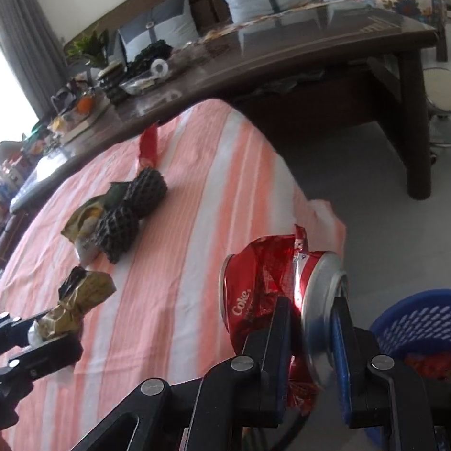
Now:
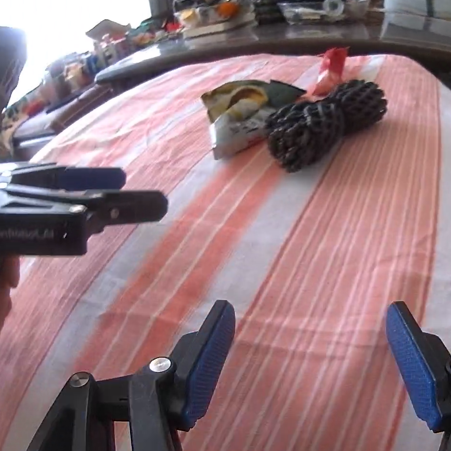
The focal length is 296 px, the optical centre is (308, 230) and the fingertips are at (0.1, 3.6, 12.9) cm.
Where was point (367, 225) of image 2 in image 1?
[151, 282]
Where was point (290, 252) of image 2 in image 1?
[120, 316]
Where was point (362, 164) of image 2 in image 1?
[153, 236]
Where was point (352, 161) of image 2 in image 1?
[149, 236]
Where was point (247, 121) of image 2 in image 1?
[92, 235]
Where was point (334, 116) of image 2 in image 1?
[124, 217]
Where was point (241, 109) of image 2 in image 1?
[86, 228]
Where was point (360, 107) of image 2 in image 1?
[143, 196]
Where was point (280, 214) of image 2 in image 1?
[116, 292]
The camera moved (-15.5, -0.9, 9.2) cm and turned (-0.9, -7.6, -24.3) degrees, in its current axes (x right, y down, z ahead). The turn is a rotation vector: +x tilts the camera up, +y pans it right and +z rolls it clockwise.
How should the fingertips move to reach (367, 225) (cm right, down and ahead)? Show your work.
Same point in image 1: (151, 282)
Lens distortion: too large to triangulate
Estimated depth ≈ 17.1 cm
Right of the camera = (x − centre x) × depth / focal length = (367 − 308) × 17.1 / 296 = 3.4 cm
Down from the camera = (y − centre y) × depth / focal length = (225 − 230) × 17.1 / 296 = -0.3 cm
From the fingertips = (right, down, depth) − fingertips = (3.4, -0.3, 17.1) − (0.1, 3.6, 12.9) = (3.3, -3.9, 4.2) cm
Between the fingers? no
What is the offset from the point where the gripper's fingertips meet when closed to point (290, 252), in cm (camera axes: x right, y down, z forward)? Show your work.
Same point in image 1: (120, 316)
Lens distortion: too large to triangulate
Estimated depth ≈ 16.4 cm
Right of the camera = (x − centre x) × depth / focal length = (290 − 308) × 16.4 / 296 = -1.0 cm
Down from the camera = (y − centre y) × depth / focal length = (252 − 230) × 16.4 / 296 = 1.2 cm
From the fingertips = (right, down, depth) − fingertips = (-1.0, 1.2, 16.4) − (0.1, 3.6, 12.9) = (-1.1, -2.4, 3.5) cm
Between the fingers? no
